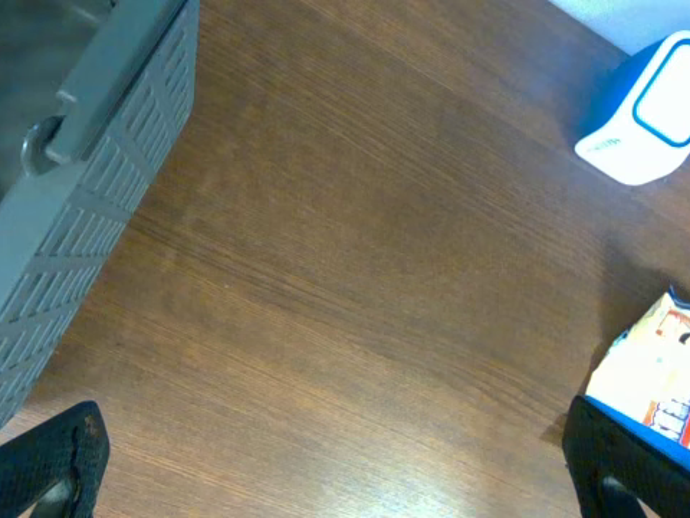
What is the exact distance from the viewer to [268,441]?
43.2 centimetres

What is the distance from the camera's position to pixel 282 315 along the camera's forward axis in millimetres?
439

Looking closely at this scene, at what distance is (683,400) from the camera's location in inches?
18.87

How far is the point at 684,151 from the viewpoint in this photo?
461 mm

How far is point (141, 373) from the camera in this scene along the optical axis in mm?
411

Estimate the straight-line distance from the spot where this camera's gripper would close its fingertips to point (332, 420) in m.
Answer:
0.370

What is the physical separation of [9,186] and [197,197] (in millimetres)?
147

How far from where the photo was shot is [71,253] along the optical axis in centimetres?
25.7

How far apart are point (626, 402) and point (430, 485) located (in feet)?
0.739

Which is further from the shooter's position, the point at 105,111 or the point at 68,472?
the point at 105,111

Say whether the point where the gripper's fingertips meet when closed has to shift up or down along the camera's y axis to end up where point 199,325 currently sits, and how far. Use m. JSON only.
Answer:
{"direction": "down", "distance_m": 0.027}

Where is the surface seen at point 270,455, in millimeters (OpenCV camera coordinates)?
(-69, 183, 432)

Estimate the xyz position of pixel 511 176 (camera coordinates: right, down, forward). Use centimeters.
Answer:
(17.5, -8.7, 49.5)

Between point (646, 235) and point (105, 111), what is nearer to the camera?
point (105, 111)

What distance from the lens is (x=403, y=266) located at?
0.466m

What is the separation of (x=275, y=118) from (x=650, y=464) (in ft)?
1.392

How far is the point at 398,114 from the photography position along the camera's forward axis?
18.57 inches

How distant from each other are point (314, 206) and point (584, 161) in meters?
0.305

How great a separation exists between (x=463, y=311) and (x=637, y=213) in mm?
239

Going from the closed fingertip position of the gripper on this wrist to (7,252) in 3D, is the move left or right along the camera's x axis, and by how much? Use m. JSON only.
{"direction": "left", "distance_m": 0.106}

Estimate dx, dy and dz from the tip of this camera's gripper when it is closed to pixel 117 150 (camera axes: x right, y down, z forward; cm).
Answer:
(-11.5, -9.0, 14.3)

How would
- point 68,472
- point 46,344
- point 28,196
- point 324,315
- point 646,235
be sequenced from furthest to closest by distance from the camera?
point 646,235, point 324,315, point 46,344, point 28,196, point 68,472

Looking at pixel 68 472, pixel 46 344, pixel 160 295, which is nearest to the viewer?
pixel 68 472

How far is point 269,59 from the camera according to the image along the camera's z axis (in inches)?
17.58

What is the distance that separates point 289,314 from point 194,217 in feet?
0.409

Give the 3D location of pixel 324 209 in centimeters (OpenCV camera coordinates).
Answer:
(-2.0, -4.8, 45.1)
